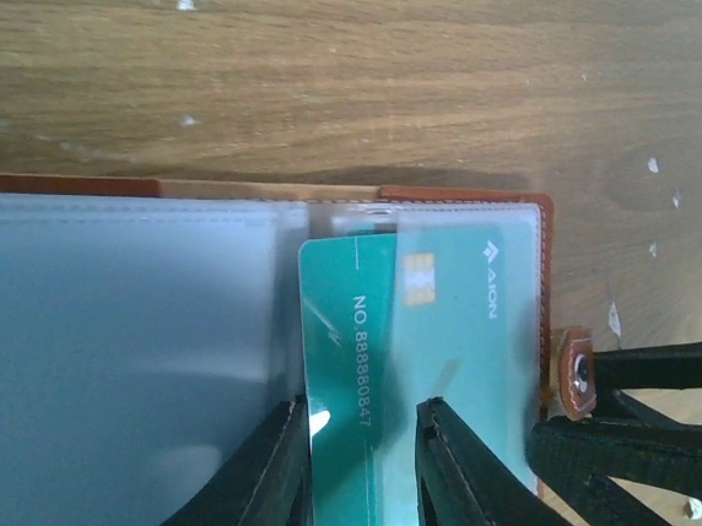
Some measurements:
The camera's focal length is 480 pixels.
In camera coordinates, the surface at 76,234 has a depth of 8 cm.
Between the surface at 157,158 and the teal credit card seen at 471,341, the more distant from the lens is the teal credit card seen at 471,341.
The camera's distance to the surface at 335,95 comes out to 10 cm.
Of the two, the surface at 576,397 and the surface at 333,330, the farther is the surface at 576,397.
